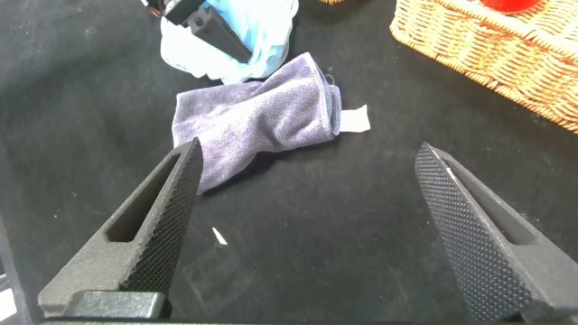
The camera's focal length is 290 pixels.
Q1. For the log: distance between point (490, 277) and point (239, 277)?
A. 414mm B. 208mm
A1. B

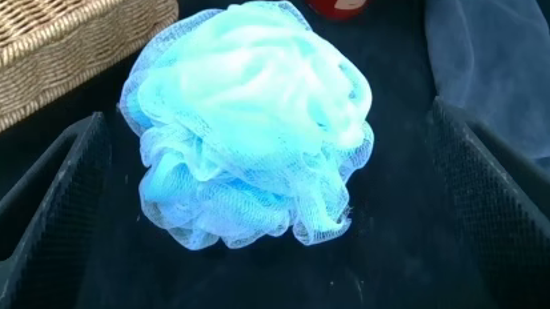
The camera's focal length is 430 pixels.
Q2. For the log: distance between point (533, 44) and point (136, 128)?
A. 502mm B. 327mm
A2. B

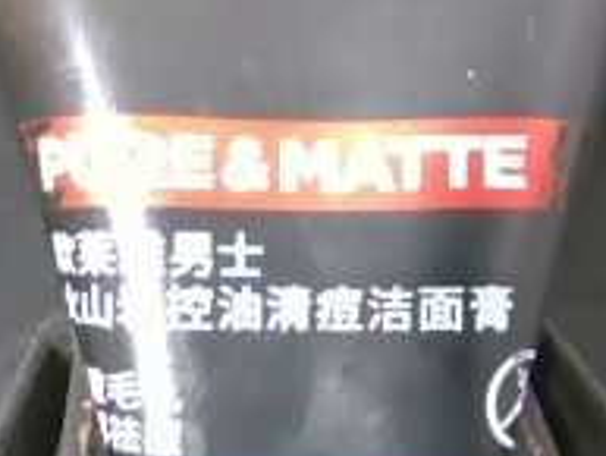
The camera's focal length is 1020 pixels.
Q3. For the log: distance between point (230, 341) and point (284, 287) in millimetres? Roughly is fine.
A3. 7mm

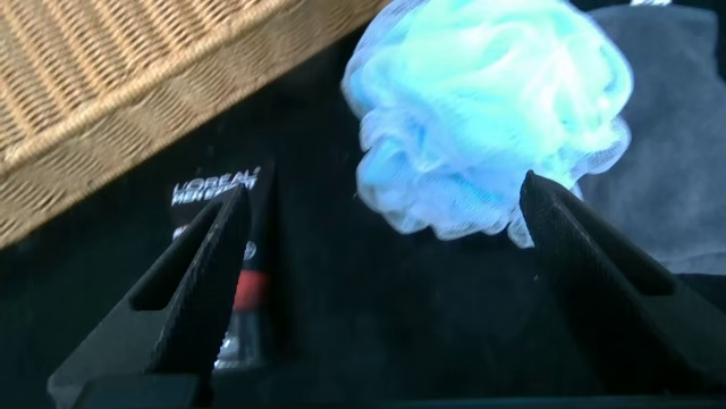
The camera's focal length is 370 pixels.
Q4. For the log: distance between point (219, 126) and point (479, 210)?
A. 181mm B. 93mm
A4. A

